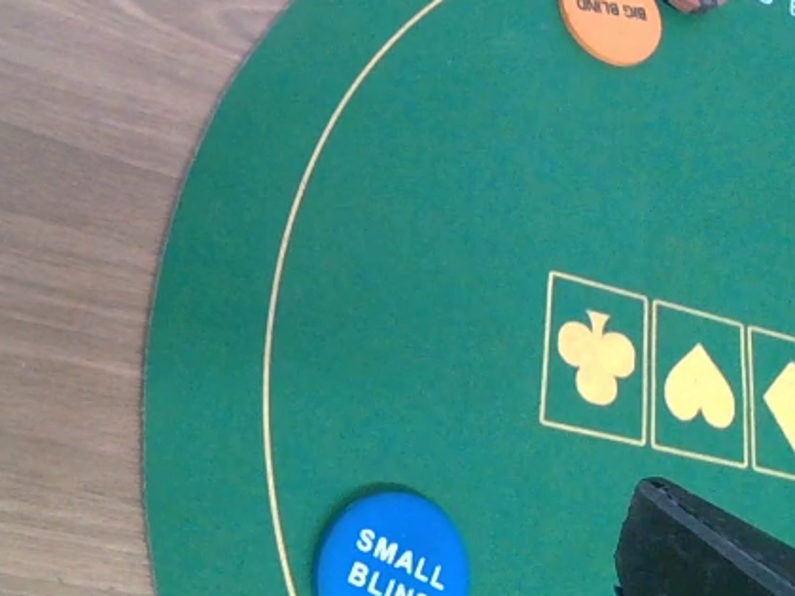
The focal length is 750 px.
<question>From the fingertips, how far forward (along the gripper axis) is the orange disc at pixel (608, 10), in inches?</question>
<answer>About 9.9 inches, forward only.</answer>
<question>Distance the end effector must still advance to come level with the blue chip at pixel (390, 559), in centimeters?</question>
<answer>About 8.9 centimeters.</answer>
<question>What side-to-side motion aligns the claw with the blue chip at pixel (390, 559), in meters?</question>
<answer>It's 0.029 meters right.</answer>
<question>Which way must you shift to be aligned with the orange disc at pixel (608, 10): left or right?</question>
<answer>Right!</answer>
